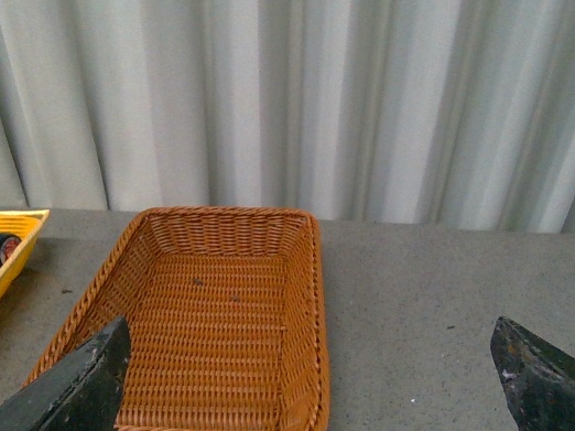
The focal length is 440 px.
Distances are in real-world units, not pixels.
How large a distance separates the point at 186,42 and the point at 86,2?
147 millimetres

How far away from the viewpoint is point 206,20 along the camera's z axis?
609mm

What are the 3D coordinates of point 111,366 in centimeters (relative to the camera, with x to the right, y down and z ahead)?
(-3.5, 3.0, 8.5)

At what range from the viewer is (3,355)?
448 millimetres

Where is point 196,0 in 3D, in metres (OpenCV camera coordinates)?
(-0.122, -0.289, 0.589)

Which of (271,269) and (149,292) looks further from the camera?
(271,269)

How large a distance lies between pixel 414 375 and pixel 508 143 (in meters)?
0.388

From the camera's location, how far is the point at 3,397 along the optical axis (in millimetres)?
402

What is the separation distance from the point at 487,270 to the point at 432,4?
14.20 inches

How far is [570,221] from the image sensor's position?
0.719 m

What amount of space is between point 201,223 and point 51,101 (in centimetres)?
28.7

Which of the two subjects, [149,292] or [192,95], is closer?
[149,292]

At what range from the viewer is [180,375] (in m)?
0.412

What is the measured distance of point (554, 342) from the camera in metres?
0.490

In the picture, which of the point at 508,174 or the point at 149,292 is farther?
the point at 508,174

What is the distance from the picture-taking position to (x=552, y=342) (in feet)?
1.608

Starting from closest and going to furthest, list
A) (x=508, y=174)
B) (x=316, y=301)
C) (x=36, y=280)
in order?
1. (x=316, y=301)
2. (x=36, y=280)
3. (x=508, y=174)

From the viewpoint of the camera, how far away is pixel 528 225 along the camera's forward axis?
2.389 feet

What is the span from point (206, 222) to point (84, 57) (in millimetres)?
301

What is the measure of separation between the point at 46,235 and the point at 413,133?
58.2cm

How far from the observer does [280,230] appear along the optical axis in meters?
0.603

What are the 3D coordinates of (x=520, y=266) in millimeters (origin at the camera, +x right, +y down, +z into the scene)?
(326, 71, 626)

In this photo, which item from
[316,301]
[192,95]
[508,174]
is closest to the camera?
[316,301]
